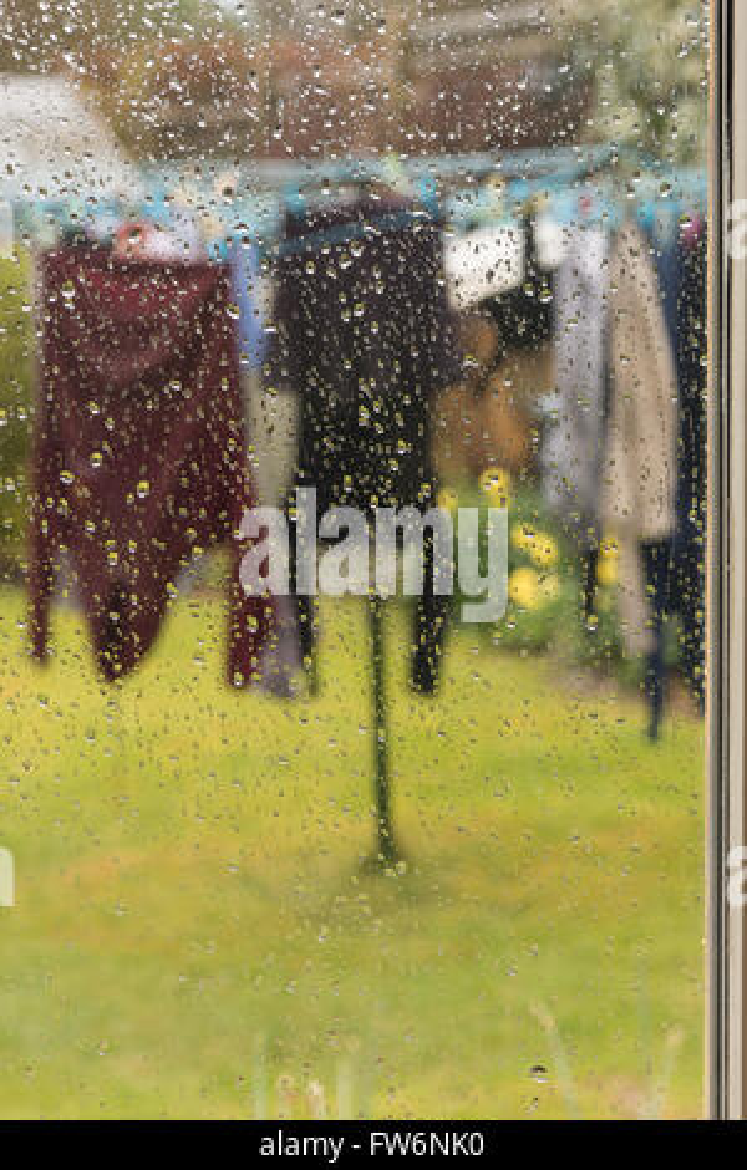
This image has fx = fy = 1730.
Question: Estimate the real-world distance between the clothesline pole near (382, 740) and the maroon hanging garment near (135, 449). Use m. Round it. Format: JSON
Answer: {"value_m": 0.7}

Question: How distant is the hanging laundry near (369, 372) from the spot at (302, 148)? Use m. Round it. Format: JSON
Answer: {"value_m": 0.4}

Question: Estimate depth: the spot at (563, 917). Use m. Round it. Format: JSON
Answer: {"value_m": 3.2}

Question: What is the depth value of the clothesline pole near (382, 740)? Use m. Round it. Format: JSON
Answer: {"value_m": 3.1}

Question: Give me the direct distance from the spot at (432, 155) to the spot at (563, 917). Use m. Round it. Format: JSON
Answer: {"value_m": 1.4}

